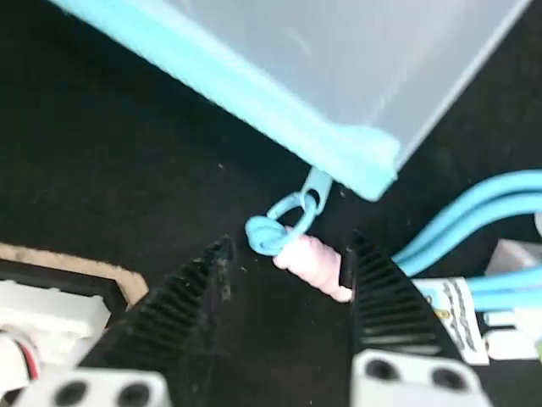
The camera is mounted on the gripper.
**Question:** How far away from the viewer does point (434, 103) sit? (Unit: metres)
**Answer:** 0.127m

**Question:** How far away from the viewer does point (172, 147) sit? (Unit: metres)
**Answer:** 0.129m

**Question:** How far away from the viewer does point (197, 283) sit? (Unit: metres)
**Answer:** 0.107m

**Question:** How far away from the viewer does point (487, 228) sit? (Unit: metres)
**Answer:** 0.146m

